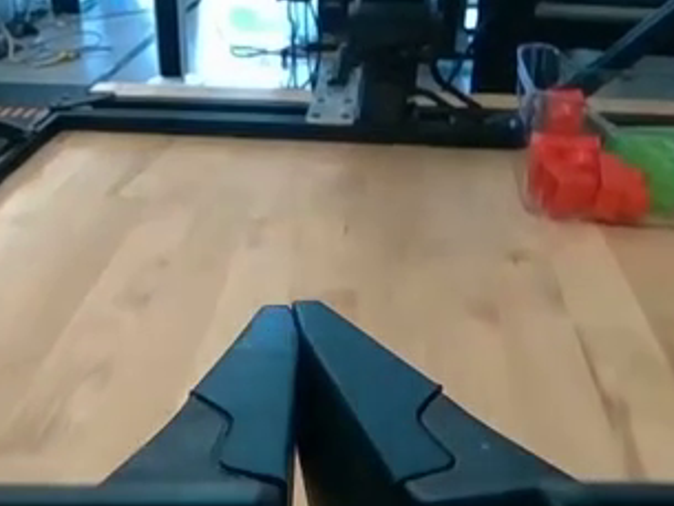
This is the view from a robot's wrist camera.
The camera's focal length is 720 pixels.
Q1. What's the spatial distance between the spot at pixel column 334, row 197 and the spot at pixel column 301, row 104?
[a] 0.21 meters [b] 0.48 meters [c] 0.32 meters [d] 0.72 meters
A1. a

Q2. What's the spatial distance between the spot at pixel column 617, row 208 and the spot at pixel column 9, row 370?
[a] 1.11 meters [b] 0.73 meters [c] 1.68 meters [d] 0.48 meters
A2. d

Q3. What's the spatial distance between the spot at pixel column 575, row 288 and the spot at pixel column 648, row 235?
[a] 0.26 meters [b] 0.17 meters [c] 0.08 meters [d] 0.11 meters
A3. d

Q4. The spot at pixel column 648, row 235 or the spot at pixel column 9, row 370, which one's closer?
[a] the spot at pixel column 9, row 370 [b] the spot at pixel column 648, row 235
A4. a

Q5. How far back from the lens is the spot at pixel column 334, row 197?
[a] 0.14 meters [b] 0.65 meters [c] 0.07 meters [d] 0.31 meters
A5. b

Q6. Depth difference? the spot at pixel column 617, row 208 vs. the spot at pixel column 575, row 288.
[a] 0.13 meters [b] 0.05 meters [c] 0.09 meters
A6. c

